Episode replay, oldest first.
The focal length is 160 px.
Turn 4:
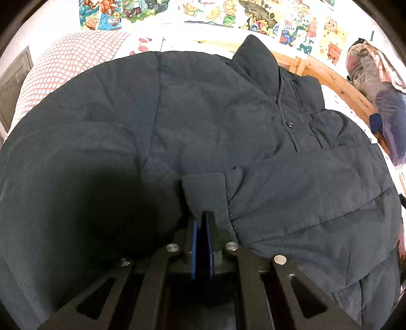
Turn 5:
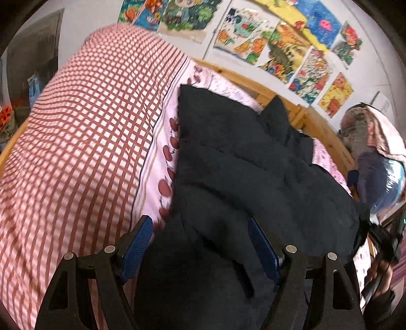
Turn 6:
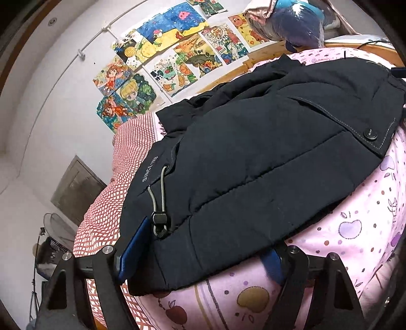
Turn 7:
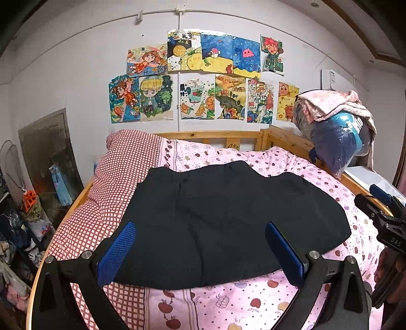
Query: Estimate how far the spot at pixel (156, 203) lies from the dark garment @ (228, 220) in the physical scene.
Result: 124mm
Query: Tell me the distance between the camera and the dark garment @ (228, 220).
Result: 231mm
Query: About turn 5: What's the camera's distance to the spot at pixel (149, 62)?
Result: 183mm
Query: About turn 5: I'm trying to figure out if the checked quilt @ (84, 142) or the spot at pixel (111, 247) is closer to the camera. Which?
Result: The spot at pixel (111, 247)
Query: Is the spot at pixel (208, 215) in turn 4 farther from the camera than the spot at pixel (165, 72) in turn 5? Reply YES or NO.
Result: NO
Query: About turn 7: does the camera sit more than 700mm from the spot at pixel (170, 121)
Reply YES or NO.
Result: YES
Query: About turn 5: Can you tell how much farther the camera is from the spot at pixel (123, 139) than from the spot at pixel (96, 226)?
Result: 41mm
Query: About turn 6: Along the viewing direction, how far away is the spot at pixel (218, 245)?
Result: 81mm
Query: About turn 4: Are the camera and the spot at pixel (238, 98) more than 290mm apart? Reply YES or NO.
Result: NO
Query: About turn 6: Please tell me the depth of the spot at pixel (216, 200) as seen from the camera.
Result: 97mm
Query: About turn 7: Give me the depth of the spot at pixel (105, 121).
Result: 1015mm
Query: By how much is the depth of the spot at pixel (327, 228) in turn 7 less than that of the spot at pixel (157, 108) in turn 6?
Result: 896mm
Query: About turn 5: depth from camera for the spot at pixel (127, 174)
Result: 135mm
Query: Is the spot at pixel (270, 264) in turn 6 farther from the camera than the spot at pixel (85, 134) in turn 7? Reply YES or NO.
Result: NO
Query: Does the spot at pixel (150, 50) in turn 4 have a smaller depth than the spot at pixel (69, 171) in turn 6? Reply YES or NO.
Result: YES
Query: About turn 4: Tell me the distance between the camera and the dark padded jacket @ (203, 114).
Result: 156mm
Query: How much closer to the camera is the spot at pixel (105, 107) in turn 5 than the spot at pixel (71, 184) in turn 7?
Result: 1043mm
